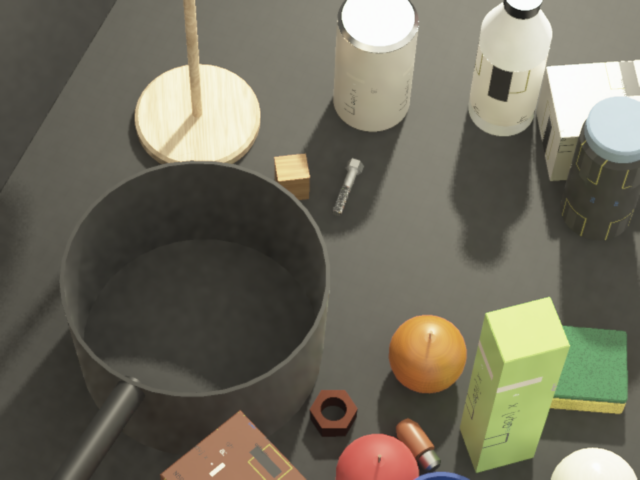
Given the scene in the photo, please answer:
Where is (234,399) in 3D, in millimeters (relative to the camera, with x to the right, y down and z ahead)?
(-62, 115, 1232)

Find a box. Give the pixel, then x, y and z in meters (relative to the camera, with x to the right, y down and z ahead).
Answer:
[513, 383], at (0.134, 0.099, 1.181)

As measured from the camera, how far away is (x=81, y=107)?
1475 millimetres

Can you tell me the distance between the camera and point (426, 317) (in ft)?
4.346

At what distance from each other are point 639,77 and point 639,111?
0.106 meters

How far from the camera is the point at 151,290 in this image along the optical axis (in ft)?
4.536

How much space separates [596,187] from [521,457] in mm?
221

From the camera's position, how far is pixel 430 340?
1.307 m

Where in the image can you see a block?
[293,175]

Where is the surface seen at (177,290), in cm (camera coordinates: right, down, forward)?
(-11.5, 4.1, 138.3)

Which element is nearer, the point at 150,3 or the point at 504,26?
the point at 504,26

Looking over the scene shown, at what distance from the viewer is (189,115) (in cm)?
145.7

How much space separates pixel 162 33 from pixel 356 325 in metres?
0.335

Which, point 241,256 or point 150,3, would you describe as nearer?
point 241,256

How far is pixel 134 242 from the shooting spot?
137.7cm

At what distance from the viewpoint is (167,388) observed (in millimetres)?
1339

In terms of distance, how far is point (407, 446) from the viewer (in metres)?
1.308

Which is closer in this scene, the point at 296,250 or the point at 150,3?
the point at 296,250

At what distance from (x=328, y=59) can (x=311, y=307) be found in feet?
0.819
